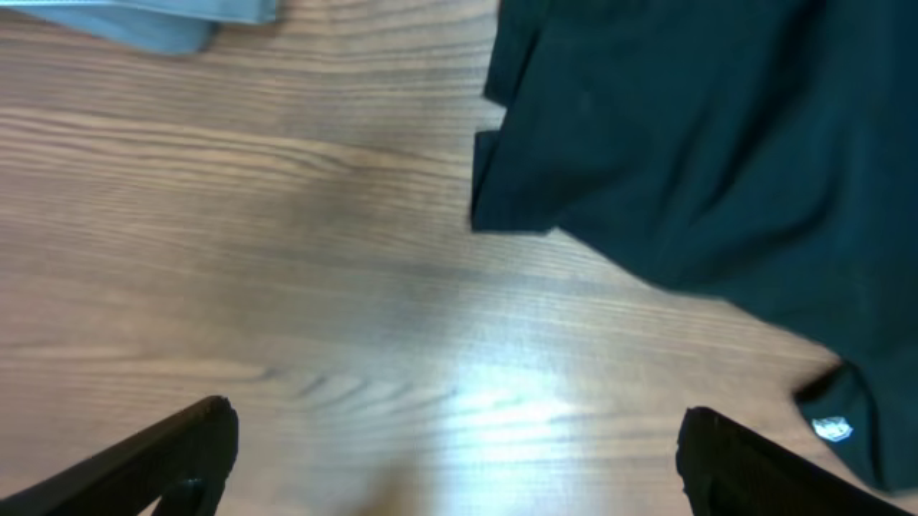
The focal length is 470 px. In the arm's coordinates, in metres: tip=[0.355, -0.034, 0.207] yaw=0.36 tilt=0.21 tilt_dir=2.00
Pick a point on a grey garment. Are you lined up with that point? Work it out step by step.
Grey garment: pixel (161, 26)
Going straight down, the gripper lands at: (464, 228)
Offset right in the image ≈ -0.159 m
Offset up in the image ≈ 0.113 m
Image right, in the arm's axes = (cos(yaw), sin(yaw)) = (cos(0.36), sin(0.36)) = (0.936, 0.352)
Image up, in the arm's axes = (-sin(yaw), cos(yaw)) = (-0.352, 0.936)
Move = offset right · image right + offset up · image up = -0.159 · (0.936, 0.352) + 0.113 · (-0.352, 0.936) = (-0.189, 0.050) m
Goal = tip + move = (0.355, -0.034) + (-0.189, 0.050) = (0.166, 0.016) m
Distance to move = √((-0.189)² + 0.050²) = 0.196 m
Lined up (within 0.02 m)? 0.196 ≥ 0.02, so no
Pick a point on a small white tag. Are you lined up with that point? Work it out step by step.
Small white tag: pixel (834, 429)
Going straight down, the gripper lands at: (464, 228)
Offset right in the image ≈ 0.260 m
Offset up in the image ≈ -0.136 m
Image right, in the arm's axes = (cos(yaw), sin(yaw)) = (cos(0.36), sin(0.36)) = (0.936, 0.352)
Image up, in the arm's axes = (-sin(yaw), cos(yaw)) = (-0.352, 0.936)
Move = offset right · image right + offset up · image up = 0.260 · (0.936, 0.352) + (-0.136) · (-0.352, 0.936) = (0.291, -0.036) m
Goal = tip + move = (0.355, -0.034) + (0.291, -0.036) = (0.646, -0.070) m
Distance to move = √(0.291² + (-0.036)²) = 0.293 m
Lined up (within 0.02 m)? 0.293 ≥ 0.02, so no
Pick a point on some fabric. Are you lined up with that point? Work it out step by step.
Fabric: pixel (703, 142)
Going straight down, the gripper lands at: (464, 228)
Offset right in the image ≈ 0.146 m
Offset up in the image ≈ 0.057 m
Image right, in the arm's axes = (cos(yaw), sin(yaw)) = (cos(0.36), sin(0.36)) = (0.936, 0.352)
Image up, in the arm's axes = (-sin(yaw), cos(yaw)) = (-0.352, 0.936)
Move = offset right · image right + offset up · image up = 0.146 · (0.936, 0.352) + 0.057 · (-0.352, 0.936) = (0.117, 0.105) m
Goal = tip + move = (0.355, -0.034) + (0.117, 0.105) = (0.472, 0.071) m
Distance to move = √(0.117² + 0.105²) = 0.157 m
Lined up (within 0.02 m)? 0.157 ≥ 0.02, so no
